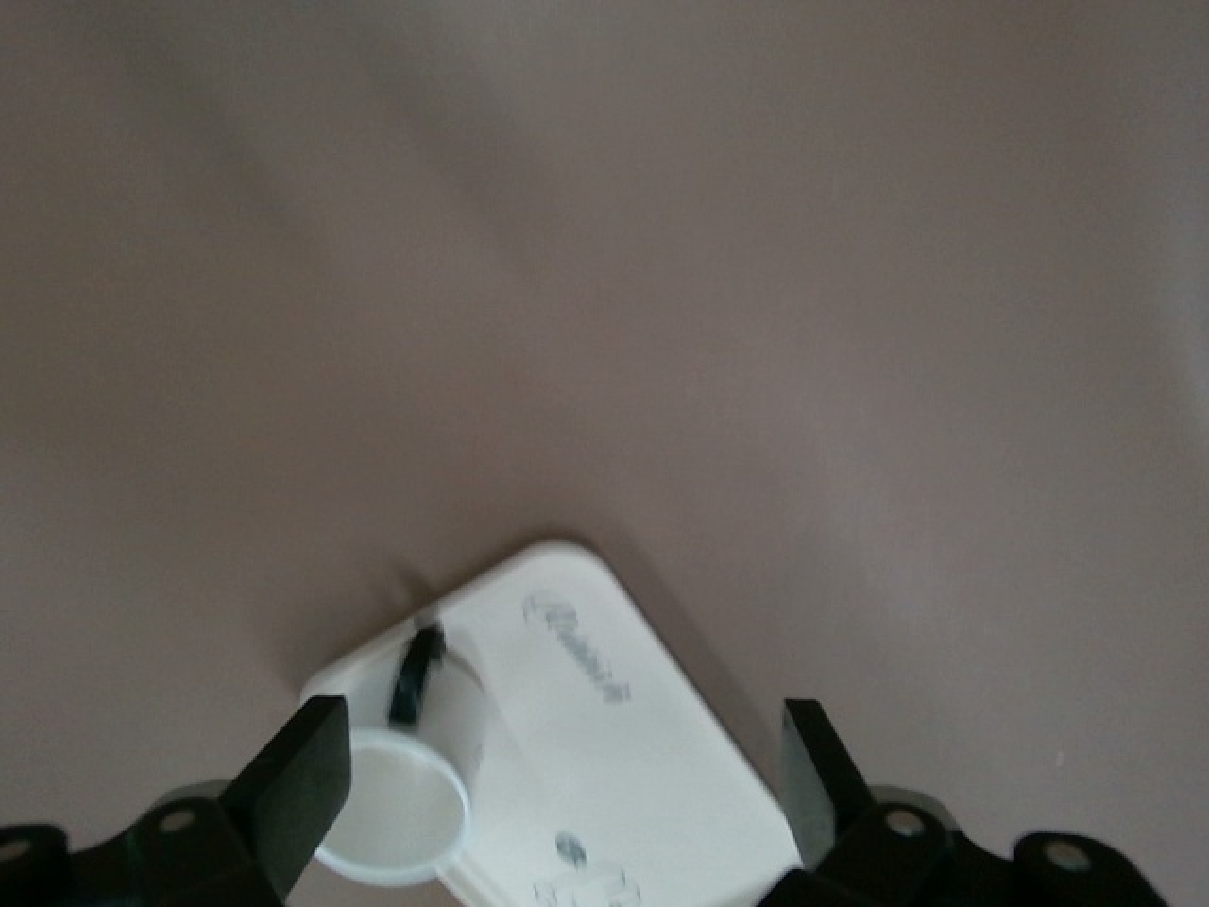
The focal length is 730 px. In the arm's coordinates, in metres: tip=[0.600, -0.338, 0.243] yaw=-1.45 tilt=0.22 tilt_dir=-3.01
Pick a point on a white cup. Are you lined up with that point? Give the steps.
White cup: at (401, 830)
Spot straight below the gripper: (588, 435)
Offset right in the picture ≈ -0.113 m
Offset up in the picture ≈ -0.214 m
Picture right, in the arm's axes = (cos(yaw), sin(yaw)) = (cos(-1.45), sin(-1.45)) = (0.121, -0.993)
Picture up, in the arm's axes = (-sin(yaw), cos(yaw)) = (0.993, 0.121)
Move = offset right × picture right + offset up × picture up = -0.113 × (0.121, -0.993) + (-0.214) × (0.993, 0.121) = (-0.226, 0.086) m
Goal = tip + move = (0.600, -0.338) + (-0.226, 0.086) = (0.374, -0.252) m
Length of the move = √((-0.226)² + 0.086²) = 0.242 m
Lined up (within 0.02 m)? 0.242 ≥ 0.02, so no
